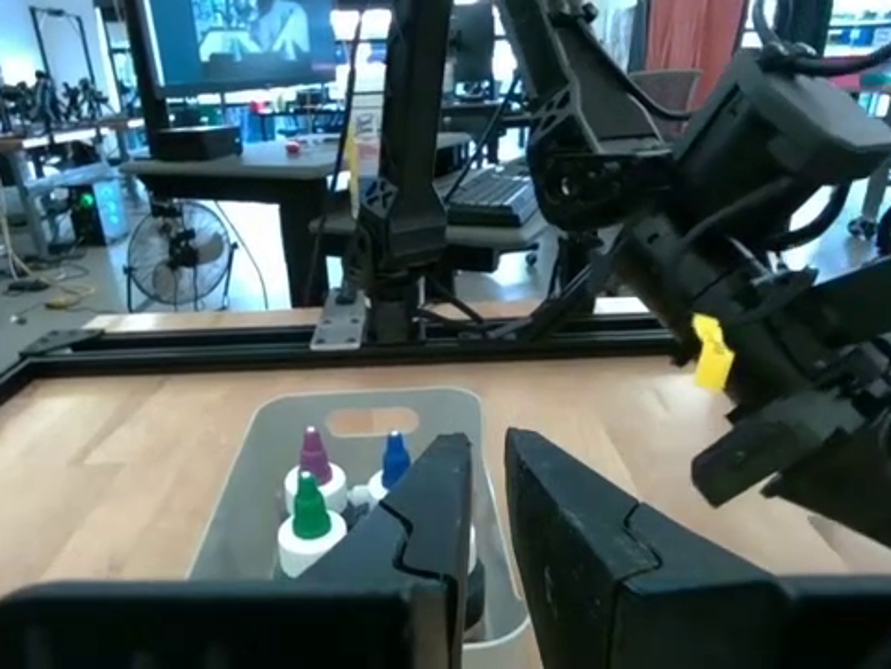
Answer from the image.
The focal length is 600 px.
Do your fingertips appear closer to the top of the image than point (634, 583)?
Yes.
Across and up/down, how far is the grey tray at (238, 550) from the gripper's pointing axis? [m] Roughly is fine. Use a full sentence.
In gripper coordinates, pointing the fingers straight at the grey tray at (238, 550) calls for a shift of 0.10m left and 0.14m down.
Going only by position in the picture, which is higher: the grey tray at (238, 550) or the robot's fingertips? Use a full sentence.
In the picture, the robot's fingertips appear higher than the grey tray at (238, 550).
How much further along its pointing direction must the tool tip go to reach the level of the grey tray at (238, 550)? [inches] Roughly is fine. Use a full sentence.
The approach-axis offset between the TCP and the grey tray at (238, 550) is 6in.
